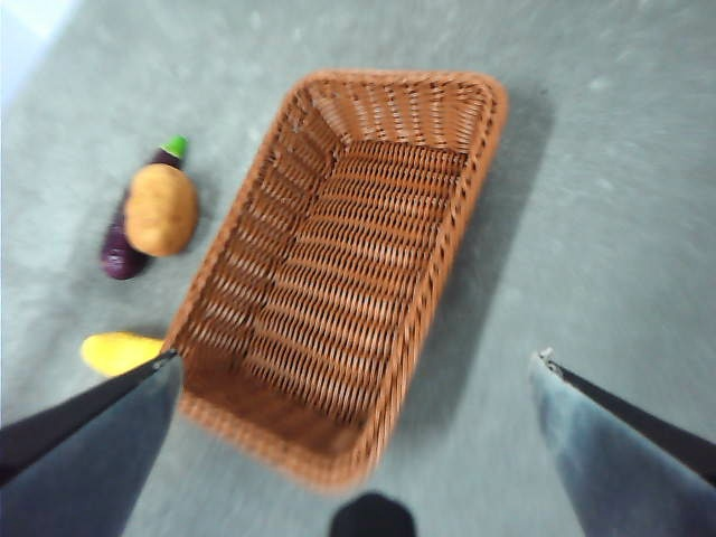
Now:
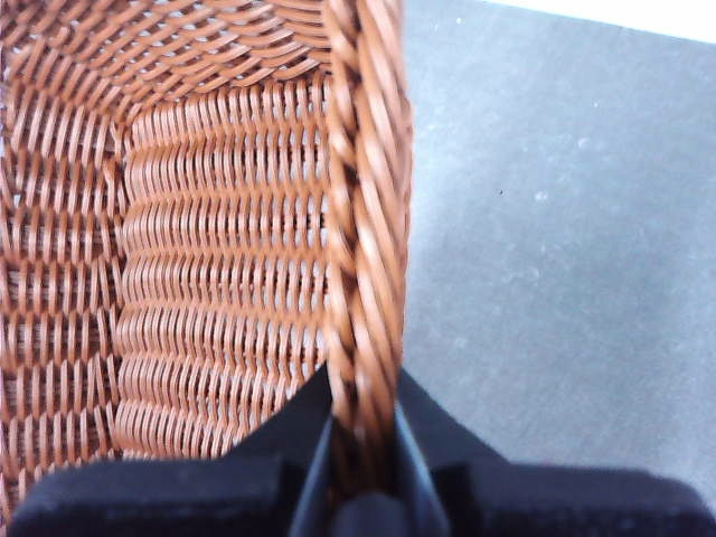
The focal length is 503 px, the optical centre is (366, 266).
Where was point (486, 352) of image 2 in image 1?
[548, 305]
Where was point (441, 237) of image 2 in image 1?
hidden
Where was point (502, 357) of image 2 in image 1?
[572, 308]
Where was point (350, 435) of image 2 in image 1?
moved
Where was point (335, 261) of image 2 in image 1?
moved
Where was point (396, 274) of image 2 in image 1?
moved
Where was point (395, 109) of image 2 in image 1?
moved
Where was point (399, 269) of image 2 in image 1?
moved
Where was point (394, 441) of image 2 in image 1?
on the gripper
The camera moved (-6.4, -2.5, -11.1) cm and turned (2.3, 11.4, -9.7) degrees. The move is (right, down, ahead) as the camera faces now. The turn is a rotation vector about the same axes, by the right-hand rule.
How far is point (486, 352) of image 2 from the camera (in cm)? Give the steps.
Match in image 1: (548, 305)
Lens distortion: small
With the camera's turn undone = (548, 305) rotated by (-2.3, -11.4, 9.7) degrees = (432, 344)
Parallax in x = 432 - 486 = -54 px
Pixels from centre = 432 - 366 = 66 px
Depth = (focal length * move right - pixels from centre * move ahead) / parallax = (503 * (-6.4) - 66 * (-11.1)) / (-54) = (-3219.2 - (-732.6)) / (-54) = -2486.6 / (-54) = 46.0 cm
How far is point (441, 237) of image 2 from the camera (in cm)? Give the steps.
Match in image 1: hidden, so can't triangulate
Estimated depth: about 52.3 cm
